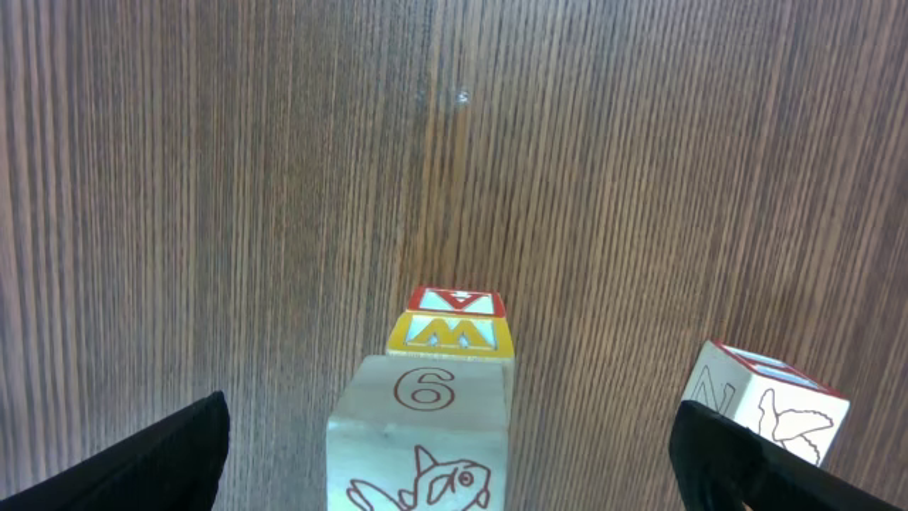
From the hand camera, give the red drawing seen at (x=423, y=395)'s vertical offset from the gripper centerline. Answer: up 0.011 meters
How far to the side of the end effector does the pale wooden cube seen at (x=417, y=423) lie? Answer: left 0.005 meters
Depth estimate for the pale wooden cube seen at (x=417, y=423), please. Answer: 0.077 meters
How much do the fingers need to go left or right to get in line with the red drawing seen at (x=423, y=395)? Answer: left 0.005 meters
